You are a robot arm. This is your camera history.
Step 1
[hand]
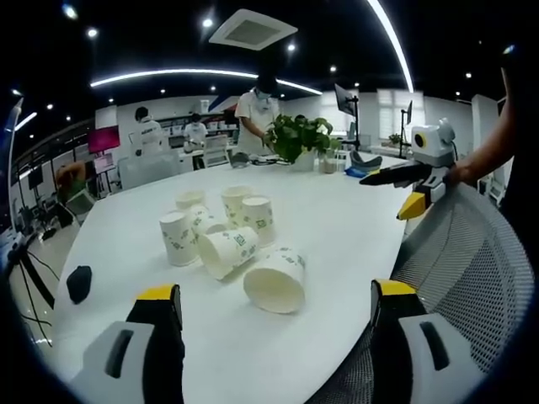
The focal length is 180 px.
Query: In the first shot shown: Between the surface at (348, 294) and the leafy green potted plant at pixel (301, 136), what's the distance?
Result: 29.1 inches.
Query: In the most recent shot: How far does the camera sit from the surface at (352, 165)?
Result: 31.3 inches.
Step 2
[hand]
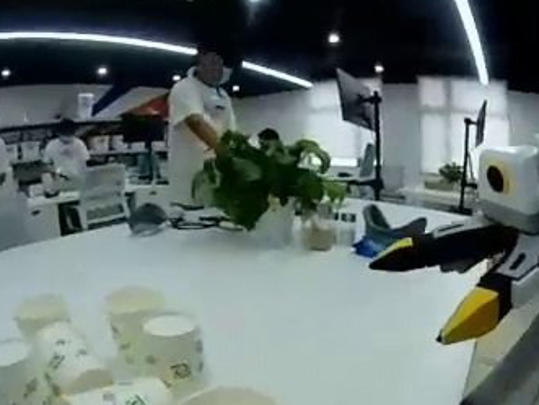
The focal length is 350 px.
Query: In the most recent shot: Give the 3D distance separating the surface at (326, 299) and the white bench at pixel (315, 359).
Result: 7.4 inches.
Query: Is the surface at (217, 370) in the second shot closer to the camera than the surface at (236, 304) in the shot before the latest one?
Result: No.
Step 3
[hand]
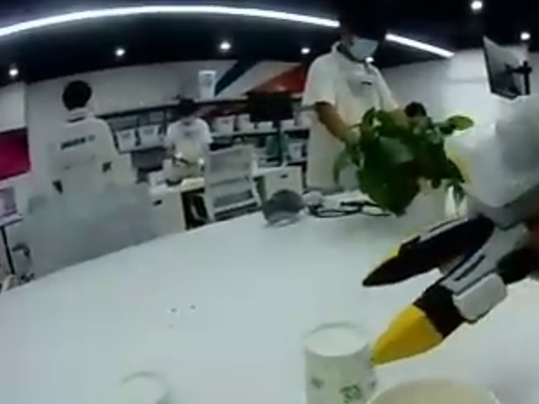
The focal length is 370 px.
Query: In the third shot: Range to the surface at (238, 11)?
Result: 153.4 inches.
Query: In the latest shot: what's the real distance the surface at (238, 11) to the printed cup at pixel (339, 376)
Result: 172.1 inches.
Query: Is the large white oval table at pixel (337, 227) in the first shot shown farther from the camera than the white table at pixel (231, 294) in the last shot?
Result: No.
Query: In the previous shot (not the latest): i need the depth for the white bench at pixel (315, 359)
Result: 14.7 inches.
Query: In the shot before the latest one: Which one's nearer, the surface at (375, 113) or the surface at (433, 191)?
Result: The surface at (375, 113).
